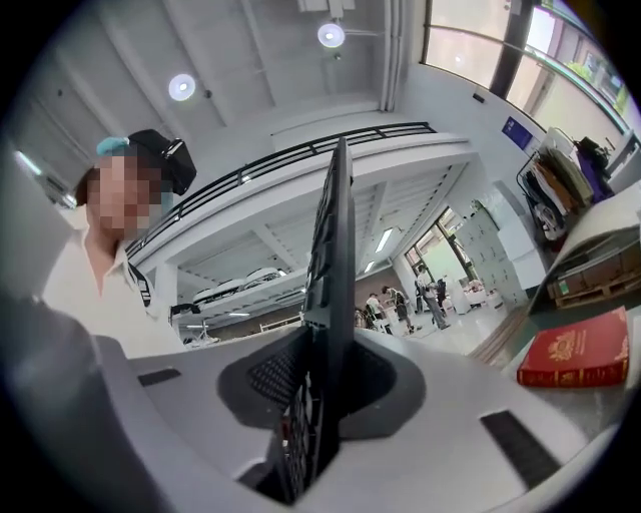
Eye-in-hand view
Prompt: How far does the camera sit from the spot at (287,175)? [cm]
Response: 167 centimetres.

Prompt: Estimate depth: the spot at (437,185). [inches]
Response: Close to 109 inches.

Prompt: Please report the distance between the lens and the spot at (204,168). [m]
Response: It's 3.44 metres away.

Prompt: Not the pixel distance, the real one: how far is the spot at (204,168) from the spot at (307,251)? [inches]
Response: approx 155 inches

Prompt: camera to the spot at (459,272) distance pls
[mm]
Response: Maybe 3279 millimetres.

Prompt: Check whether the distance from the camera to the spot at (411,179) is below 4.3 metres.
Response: Yep.

